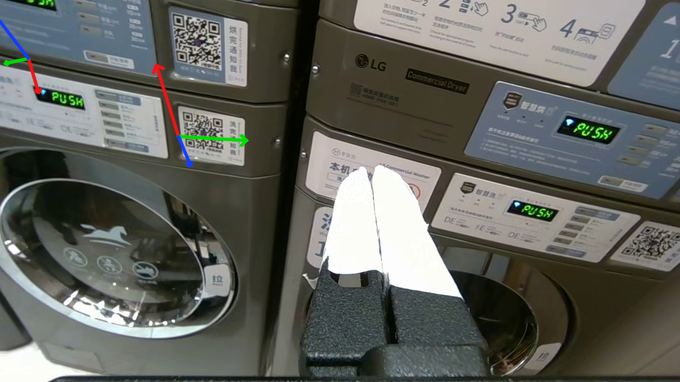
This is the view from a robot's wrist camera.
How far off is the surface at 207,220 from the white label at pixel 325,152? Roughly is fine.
About 28 centimetres
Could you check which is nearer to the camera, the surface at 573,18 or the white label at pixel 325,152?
The surface at 573,18
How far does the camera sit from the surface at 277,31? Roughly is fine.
About 46 centimetres
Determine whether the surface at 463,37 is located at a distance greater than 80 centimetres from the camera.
Nope
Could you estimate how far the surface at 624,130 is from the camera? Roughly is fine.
About 43 centimetres
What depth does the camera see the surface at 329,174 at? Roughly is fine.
About 54 centimetres
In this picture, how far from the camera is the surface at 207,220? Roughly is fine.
About 65 centimetres
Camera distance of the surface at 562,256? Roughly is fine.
About 57 centimetres
